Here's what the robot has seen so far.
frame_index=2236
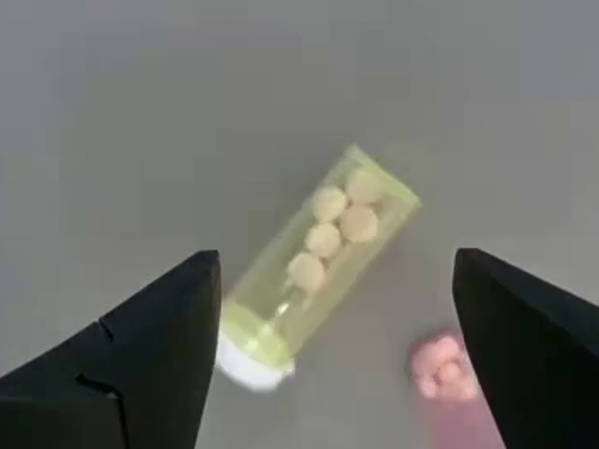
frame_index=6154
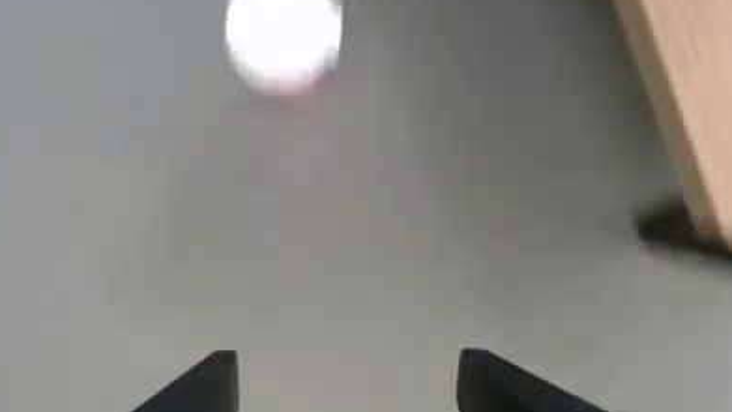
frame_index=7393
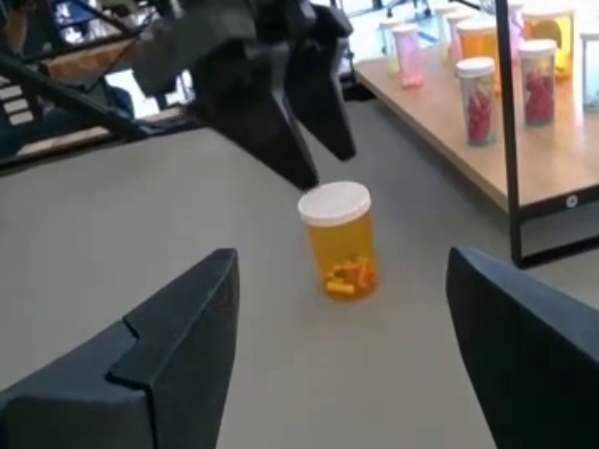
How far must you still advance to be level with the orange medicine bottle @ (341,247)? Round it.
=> 8 inches
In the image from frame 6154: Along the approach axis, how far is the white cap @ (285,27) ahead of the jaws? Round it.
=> 2 inches
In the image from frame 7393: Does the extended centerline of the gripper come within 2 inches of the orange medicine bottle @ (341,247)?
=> no
